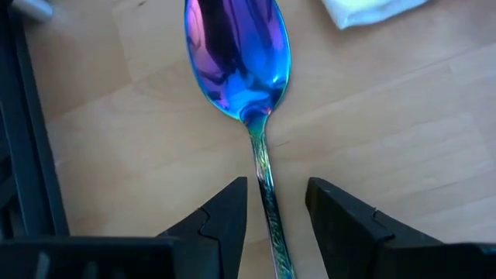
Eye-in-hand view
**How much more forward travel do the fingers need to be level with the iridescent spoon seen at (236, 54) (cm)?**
1.3cm.

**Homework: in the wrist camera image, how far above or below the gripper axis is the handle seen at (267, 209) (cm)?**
0.6cm down.

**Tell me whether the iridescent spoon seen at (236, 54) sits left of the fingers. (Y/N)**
Y.

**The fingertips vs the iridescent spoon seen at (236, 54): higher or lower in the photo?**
Lower.

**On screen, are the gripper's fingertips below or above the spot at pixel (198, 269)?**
Above.

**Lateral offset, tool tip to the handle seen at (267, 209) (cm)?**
0.3cm to the left.

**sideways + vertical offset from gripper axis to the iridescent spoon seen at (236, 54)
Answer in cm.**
1.6cm to the left, then 5.4cm up.

